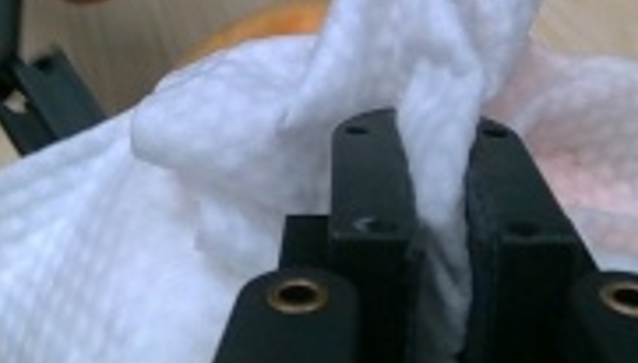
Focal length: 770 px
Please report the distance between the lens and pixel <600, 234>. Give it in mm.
110
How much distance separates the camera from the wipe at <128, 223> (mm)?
105
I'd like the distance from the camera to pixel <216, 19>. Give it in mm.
281
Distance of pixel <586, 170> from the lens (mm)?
120
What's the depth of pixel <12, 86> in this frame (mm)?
136
